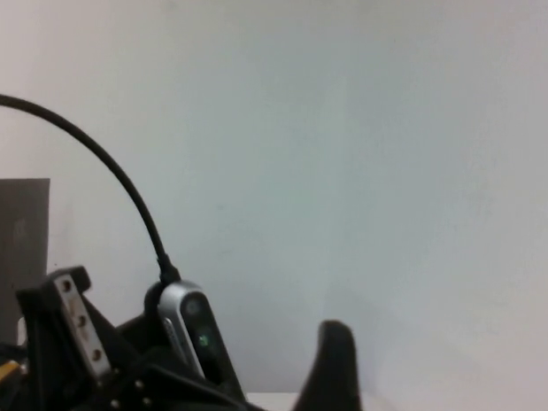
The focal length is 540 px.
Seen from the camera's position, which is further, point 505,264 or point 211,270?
point 211,270

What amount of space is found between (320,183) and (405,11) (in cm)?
32.5

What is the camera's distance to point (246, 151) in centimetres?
99.6

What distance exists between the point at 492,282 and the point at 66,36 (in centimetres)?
81.8

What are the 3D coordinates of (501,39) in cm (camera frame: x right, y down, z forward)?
(28.7, -20.9, 68.8)

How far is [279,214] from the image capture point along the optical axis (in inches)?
39.60

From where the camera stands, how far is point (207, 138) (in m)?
0.995

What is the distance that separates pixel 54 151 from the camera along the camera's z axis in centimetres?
98.2

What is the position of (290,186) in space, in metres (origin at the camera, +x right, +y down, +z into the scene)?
(0.031, -0.036, 1.002)

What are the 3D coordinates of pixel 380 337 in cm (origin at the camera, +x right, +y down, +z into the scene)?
(18.0, 22.4, 90.7)

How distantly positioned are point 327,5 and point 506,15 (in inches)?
14.92

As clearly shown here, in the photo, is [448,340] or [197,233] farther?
[197,233]

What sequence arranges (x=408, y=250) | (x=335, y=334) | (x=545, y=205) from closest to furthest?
(x=335, y=334) → (x=545, y=205) → (x=408, y=250)

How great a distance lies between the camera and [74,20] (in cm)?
97.6

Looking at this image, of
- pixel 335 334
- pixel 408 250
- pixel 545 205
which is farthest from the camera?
pixel 408 250

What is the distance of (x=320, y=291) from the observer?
3.346ft

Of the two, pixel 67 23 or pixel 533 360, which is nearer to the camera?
pixel 533 360

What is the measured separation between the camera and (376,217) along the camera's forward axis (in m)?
0.909

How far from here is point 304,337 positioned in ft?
3.368

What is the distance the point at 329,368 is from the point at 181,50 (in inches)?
37.86

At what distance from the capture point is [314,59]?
985mm

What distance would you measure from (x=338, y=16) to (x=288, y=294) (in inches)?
20.47

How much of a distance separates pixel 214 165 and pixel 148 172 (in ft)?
0.407
